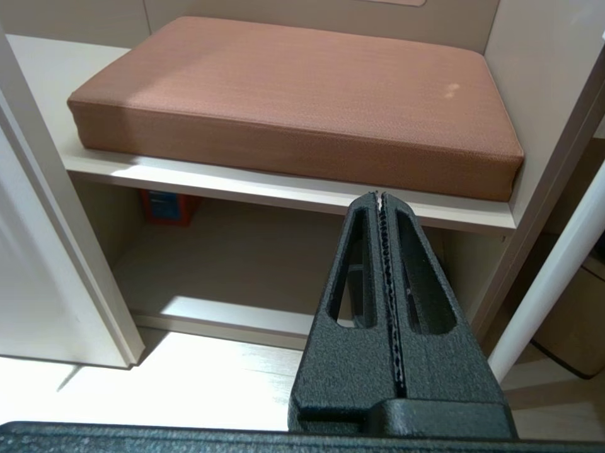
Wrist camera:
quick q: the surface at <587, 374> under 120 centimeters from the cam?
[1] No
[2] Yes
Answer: [2] Yes
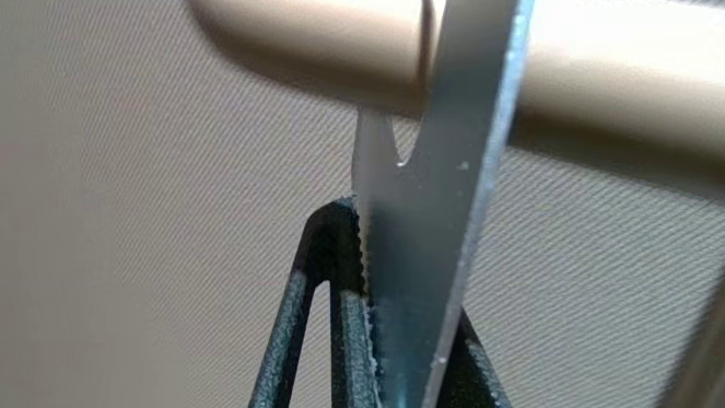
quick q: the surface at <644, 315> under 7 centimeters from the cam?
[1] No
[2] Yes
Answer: [1] No
